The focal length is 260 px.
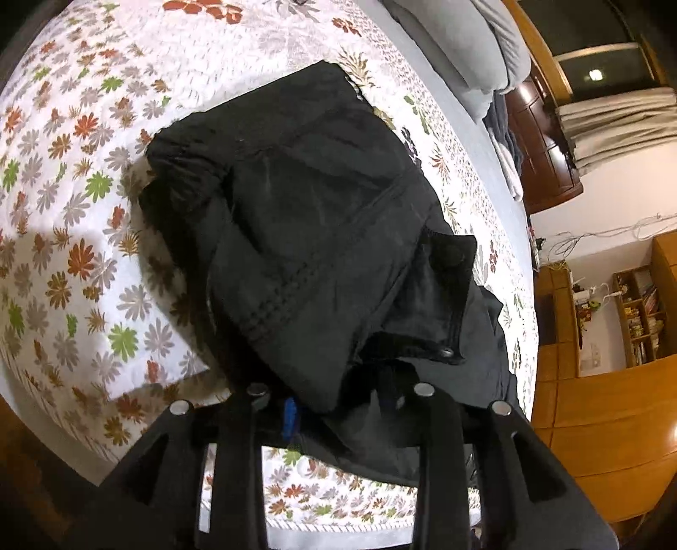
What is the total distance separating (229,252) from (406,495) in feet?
0.85

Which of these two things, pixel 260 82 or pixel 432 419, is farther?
pixel 260 82

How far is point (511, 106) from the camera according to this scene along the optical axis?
1.16 m

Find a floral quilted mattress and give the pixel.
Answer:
[75,203]

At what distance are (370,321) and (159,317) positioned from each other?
91 mm

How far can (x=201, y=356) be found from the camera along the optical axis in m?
0.10

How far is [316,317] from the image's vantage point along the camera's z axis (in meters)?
0.10

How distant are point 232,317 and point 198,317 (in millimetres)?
28

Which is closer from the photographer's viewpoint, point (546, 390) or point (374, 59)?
point (374, 59)

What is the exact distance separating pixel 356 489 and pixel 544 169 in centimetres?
212.9

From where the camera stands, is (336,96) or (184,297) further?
(336,96)

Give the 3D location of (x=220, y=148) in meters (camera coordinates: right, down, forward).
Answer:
(-0.046, -0.050, 0.084)

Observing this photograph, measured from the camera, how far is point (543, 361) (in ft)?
5.00

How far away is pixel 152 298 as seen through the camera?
0.08 meters

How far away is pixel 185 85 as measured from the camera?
0.330 ft

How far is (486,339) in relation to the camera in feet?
0.72

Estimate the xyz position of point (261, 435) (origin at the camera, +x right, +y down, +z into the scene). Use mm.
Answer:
(-23, 46, 65)

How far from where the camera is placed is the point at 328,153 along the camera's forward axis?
11.3cm
